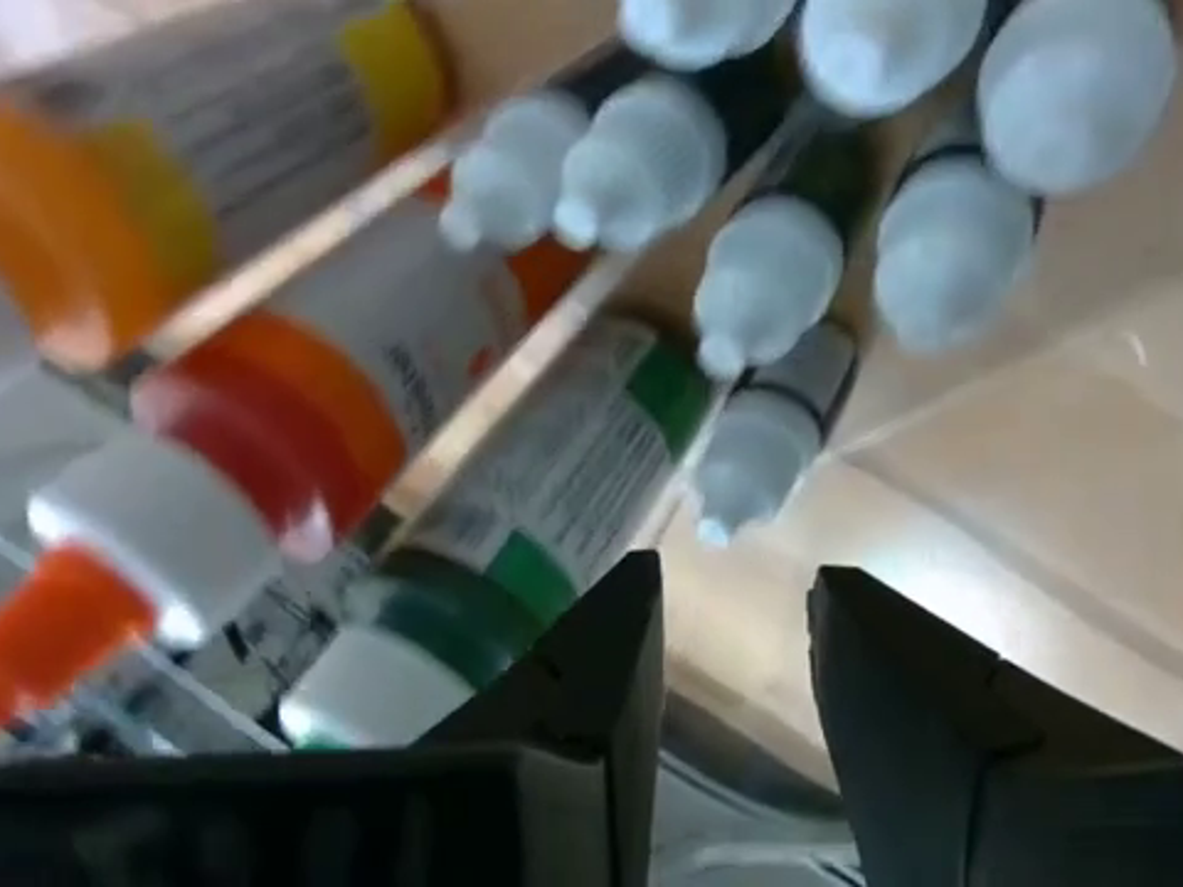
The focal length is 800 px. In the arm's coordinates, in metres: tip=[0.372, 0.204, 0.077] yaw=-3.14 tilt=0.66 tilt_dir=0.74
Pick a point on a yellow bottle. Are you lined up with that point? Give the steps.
Yellow bottle: at (87, 181)
Going straight down, the gripper lands at: (830, 453)
Offset right in the picture ≈ -0.080 m
Offset up in the picture ≈ 0.048 m
Picture right, in the arm's axes = (cos(yaw), sin(yaw)) = (cos(-3.14), sin(-3.14)) = (-1.000, -0.002)
Picture up, in the arm's axes = (-sin(yaw), cos(yaw)) = (0.002, -1.000)
Move = offset right × picture right + offset up × picture up = -0.080 × (-1.000, -0.002) + 0.048 × (0.002, -1.000) = (0.080, -0.048) m
Goal = tip + move = (0.372, 0.204) + (0.080, -0.048) = (0.452, 0.156) m
Length of the move = √(0.080² + (-0.048)²) = 0.093 m
Lined up (within 0.02 m)? 0.093 ≥ 0.02, so no
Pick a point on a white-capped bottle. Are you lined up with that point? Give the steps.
White-capped bottle: at (782, 407)
Going straight down, the gripper lands at: (830, 453)
Offset right in the picture ≈ -0.010 m
Offset up in the picture ≈ 0.004 m
Picture right, in the arm's axes = (cos(yaw), sin(yaw)) = (cos(-3.14), sin(-3.14)) = (-1.000, -0.002)
Picture up, in the arm's axes = (-sin(yaw), cos(yaw)) = (0.002, -1.000)
Move = offset right × picture right + offset up × picture up = -0.010 × (-1.000, -0.002) + 0.004 × (0.002, -1.000) = (0.010, -0.004) m
Goal = tip + move = (0.372, 0.204) + (0.010, -0.004) = (0.382, 0.200) m
Length of the move = √(0.010² + (-0.004)²) = 0.011 m
Lined up (within 0.02 m)? 0.011 < 0.02, so yes
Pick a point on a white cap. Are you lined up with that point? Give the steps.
White cap: at (1078, 62)
Going straight down, the gripper lands at: (830, 453)
Offset right in the picture ≈ 0.017 m
Offset up in the picture ≈ 0.063 m
Picture right, in the arm's axes = (cos(yaw), sin(yaw)) = (cos(-3.14), sin(-3.14)) = (-1.000, -0.002)
Picture up, in the arm's axes = (-sin(yaw), cos(yaw)) = (0.002, -1.000)
Move = offset right × picture right + offset up × picture up = 0.017 × (-1.000, -0.002) + 0.063 × (0.002, -1.000) = (-0.017, -0.063) m
Goal = tip + move = (0.372, 0.204) + (-0.017, -0.063) = (0.355, 0.141) m
Length of the move = √((-0.017)² + (-0.063)²) = 0.065 m
Lined up (within 0.02 m)? 0.065 ≥ 0.02, so no
